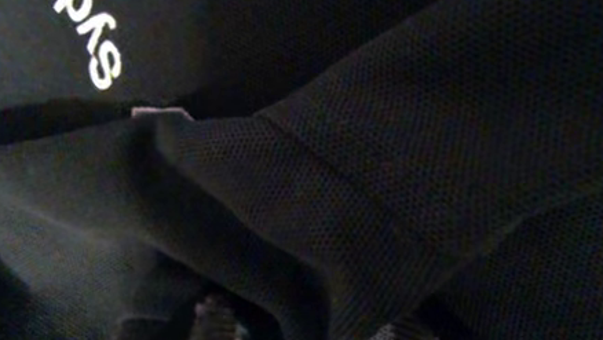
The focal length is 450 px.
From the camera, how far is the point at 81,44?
105mm

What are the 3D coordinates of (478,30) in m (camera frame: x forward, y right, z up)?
(0.065, 0.026, 0.021)

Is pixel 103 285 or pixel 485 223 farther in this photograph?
pixel 103 285

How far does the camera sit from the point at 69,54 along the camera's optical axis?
0.353ft

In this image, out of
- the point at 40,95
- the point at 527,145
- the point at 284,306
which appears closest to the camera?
the point at 527,145

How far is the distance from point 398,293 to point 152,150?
0.196 ft

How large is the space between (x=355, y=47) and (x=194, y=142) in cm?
3.7

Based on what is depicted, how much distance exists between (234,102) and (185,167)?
0.02m

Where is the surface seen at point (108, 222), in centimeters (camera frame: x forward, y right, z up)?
(10.0, -4.3, -1.1)

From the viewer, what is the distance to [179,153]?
92 mm

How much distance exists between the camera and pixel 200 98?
9.8 centimetres

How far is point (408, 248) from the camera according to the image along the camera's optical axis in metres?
0.07

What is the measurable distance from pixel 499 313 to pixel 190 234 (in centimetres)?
6.2

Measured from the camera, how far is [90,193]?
3.94 inches

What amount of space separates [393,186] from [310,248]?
0.73 inches

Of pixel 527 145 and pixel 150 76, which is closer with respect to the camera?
pixel 527 145

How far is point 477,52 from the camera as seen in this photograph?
2.59 inches

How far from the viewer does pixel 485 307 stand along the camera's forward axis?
0.08 m

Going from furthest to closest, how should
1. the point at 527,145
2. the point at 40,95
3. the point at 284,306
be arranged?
the point at 40,95 > the point at 284,306 > the point at 527,145

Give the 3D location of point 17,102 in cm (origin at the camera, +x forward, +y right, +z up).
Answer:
(12.1, -7.7, 1.8)

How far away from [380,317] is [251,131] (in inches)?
1.56

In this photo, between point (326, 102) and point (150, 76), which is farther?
point (150, 76)

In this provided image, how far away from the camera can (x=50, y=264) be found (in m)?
0.12
